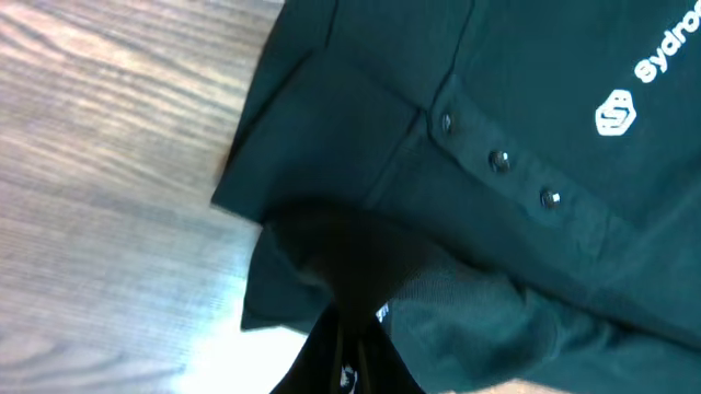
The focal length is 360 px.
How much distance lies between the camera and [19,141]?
6.23 inches

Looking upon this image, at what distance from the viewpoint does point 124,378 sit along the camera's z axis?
20.1 centimetres

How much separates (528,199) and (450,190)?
0.149ft

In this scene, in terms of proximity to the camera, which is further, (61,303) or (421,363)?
(421,363)

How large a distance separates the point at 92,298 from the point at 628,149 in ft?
0.989

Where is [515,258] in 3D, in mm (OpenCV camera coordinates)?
(97, 36, 210)

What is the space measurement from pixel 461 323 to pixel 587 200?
102mm

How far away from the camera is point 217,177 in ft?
0.574

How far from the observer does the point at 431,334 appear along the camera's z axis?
0.213 meters

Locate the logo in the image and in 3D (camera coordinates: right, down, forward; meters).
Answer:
[619, 113], at (0.144, -0.046, 0.189)

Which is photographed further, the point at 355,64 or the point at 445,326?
the point at 445,326

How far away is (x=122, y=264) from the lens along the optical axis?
0.181 meters

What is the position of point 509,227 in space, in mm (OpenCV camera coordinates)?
(90, 17, 203)

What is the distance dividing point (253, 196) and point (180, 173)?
0.036 meters

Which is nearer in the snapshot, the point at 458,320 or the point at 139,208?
the point at 139,208

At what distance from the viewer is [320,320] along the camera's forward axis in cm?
8.2

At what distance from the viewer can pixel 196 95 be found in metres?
0.163

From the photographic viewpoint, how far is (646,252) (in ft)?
0.714

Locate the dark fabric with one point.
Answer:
[362,263]
